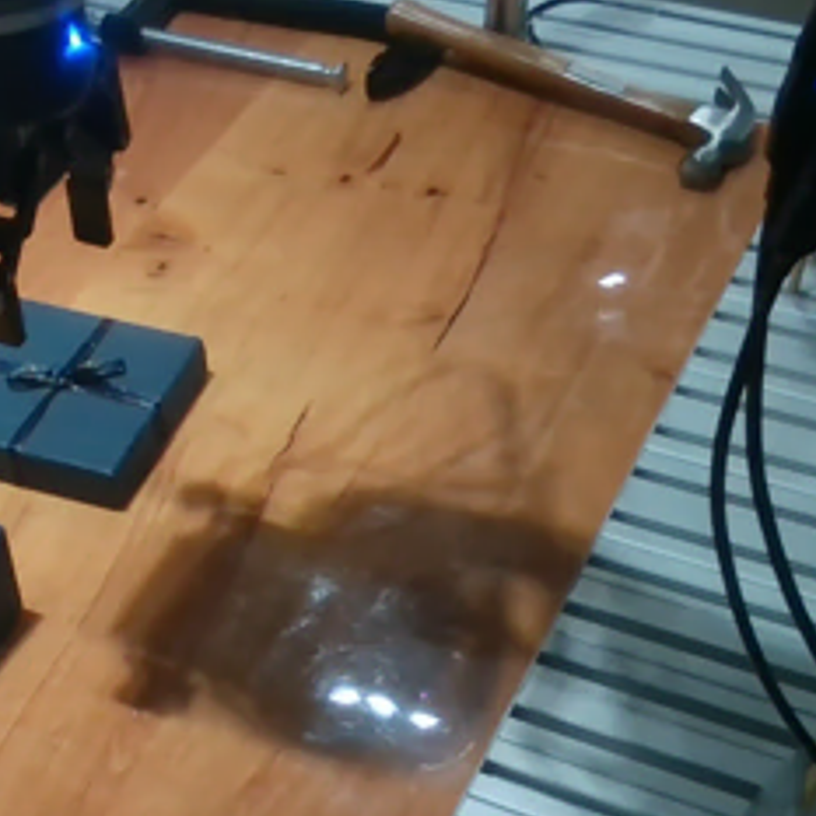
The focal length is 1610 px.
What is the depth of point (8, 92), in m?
0.719
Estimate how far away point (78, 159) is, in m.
0.800
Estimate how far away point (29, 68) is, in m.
0.714
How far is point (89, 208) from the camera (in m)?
0.850
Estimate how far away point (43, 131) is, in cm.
77.0
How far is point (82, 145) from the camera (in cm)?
79.5
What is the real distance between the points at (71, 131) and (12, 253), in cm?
6.6
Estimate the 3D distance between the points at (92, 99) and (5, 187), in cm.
9.3
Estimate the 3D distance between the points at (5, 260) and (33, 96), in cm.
8.2
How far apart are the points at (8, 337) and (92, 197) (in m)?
0.096
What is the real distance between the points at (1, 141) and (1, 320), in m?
0.090
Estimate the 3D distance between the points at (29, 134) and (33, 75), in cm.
4.7
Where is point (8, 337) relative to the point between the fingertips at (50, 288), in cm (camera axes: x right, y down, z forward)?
-1.6, 3.2, -3.6
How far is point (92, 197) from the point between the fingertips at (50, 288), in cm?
5.3
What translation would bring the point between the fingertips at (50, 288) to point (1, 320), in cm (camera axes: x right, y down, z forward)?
-1.8, 2.5, -4.7
